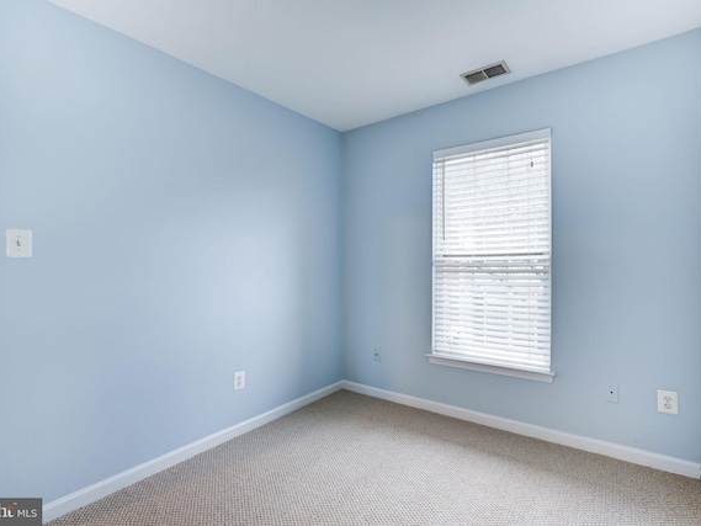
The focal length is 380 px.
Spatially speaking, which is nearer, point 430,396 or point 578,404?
point 578,404

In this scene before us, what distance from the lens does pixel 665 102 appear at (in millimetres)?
2113

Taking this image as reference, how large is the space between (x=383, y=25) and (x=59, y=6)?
1569mm

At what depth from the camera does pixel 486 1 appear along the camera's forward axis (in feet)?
5.96

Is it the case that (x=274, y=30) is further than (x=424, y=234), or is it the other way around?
(x=424, y=234)

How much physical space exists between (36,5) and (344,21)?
1425 mm

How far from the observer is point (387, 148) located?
10.8 ft

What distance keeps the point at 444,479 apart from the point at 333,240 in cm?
209

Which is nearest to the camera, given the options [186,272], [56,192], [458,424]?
[56,192]

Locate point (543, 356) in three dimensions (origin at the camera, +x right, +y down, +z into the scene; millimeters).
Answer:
(1264, 612, 2492)

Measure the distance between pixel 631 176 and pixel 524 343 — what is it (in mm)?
1187

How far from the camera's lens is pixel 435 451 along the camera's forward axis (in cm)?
239

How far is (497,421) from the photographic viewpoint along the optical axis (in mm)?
2690

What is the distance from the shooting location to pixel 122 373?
6.69 feet

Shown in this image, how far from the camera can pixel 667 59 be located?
2113mm

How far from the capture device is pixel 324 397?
11.0ft

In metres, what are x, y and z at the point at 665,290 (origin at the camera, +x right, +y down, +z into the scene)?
(1.74, 0.15, 2.11)

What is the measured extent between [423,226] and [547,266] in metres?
0.97

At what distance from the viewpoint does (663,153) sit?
2.12 m

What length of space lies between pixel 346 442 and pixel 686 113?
2.75 metres

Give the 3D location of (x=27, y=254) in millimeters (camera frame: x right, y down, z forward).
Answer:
(-1441, -39, 1705)

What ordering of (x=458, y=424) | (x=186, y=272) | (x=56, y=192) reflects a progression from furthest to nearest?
(x=458, y=424) > (x=186, y=272) > (x=56, y=192)

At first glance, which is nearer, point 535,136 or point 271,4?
point 271,4
